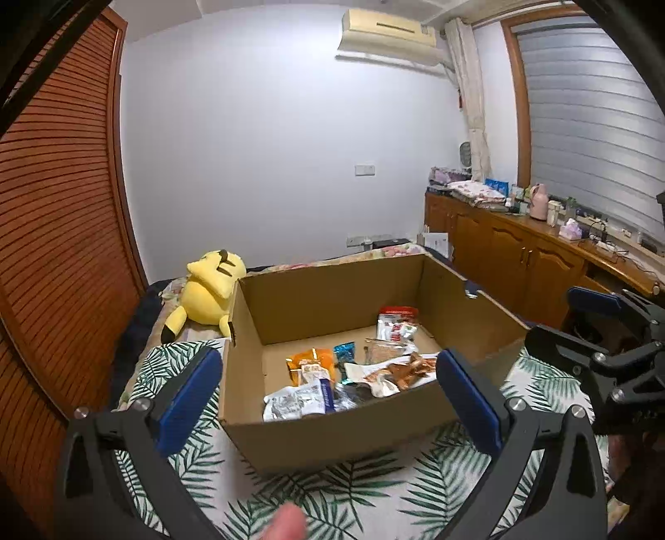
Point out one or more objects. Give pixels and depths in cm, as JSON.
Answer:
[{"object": "red-and-white pouch", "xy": [395, 324], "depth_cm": 40.6}, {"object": "teal packet", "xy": [345, 353], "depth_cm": 34.7}, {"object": "silver-blue bag", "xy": [297, 401], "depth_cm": 26.6}, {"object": "open cardboard box", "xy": [291, 440], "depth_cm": 16.6}, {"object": "leaf-print cover", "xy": [353, 490], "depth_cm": 18.8}, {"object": "copper foil bag", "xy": [410, 370], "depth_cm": 27.3}]

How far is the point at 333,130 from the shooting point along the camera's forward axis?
1.74 m

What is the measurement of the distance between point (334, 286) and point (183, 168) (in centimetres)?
181.9

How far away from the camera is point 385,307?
1.393ft

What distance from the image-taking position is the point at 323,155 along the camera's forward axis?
1.81 meters

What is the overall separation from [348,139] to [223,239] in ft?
4.15

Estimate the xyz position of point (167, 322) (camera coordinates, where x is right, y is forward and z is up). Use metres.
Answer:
(-0.546, 0.721, -0.157)

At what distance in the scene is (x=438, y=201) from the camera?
1.97 metres

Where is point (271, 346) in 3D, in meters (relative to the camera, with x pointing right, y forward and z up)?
(-0.096, 0.397, -0.114)

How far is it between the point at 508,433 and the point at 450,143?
8.396 feet

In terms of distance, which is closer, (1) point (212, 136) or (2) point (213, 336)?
(2) point (213, 336)

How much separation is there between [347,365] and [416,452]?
0.14 meters

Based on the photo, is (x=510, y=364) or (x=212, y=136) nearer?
(x=510, y=364)

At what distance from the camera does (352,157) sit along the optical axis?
1.87 meters

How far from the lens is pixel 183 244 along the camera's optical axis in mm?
1816

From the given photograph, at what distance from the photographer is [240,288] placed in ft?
1.11

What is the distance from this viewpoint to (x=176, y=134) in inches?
56.45

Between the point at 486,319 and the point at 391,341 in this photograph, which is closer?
the point at 486,319
